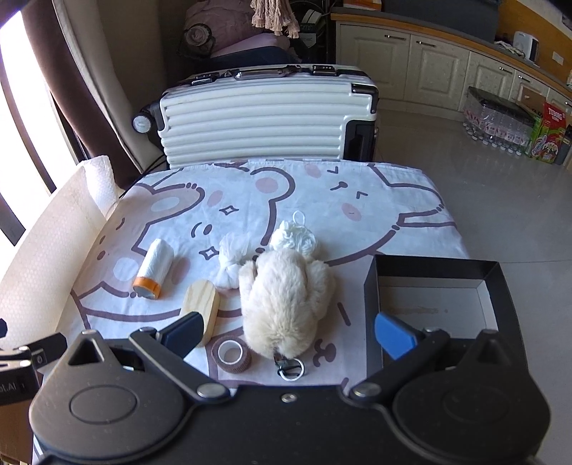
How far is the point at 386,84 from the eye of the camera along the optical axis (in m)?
1.11

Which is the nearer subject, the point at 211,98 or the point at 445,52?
the point at 211,98

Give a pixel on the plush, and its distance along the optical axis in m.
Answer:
[286, 297], 0.279 m

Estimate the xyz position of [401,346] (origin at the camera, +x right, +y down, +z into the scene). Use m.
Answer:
(0.043, 0.038, 0.093)

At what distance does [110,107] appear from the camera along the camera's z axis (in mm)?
412

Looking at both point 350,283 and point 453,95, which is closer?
point 350,283

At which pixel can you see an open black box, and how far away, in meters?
(436,300), 0.337 meters

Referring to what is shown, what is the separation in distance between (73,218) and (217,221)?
1.001ft

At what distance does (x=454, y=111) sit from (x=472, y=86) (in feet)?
0.63

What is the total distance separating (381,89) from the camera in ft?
3.74

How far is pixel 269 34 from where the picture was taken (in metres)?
0.57

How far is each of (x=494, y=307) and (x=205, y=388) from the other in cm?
39.3

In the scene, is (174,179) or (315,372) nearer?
(315,372)

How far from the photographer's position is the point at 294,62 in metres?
0.59

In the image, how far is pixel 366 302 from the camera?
1.090 feet

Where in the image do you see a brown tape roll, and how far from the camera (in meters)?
(231, 353), 0.309 meters

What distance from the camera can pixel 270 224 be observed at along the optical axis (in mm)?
450

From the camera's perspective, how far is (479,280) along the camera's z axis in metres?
0.33

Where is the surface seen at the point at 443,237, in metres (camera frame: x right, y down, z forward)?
(0.269, -0.019, 0.415)

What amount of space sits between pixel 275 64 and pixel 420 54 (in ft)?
2.97
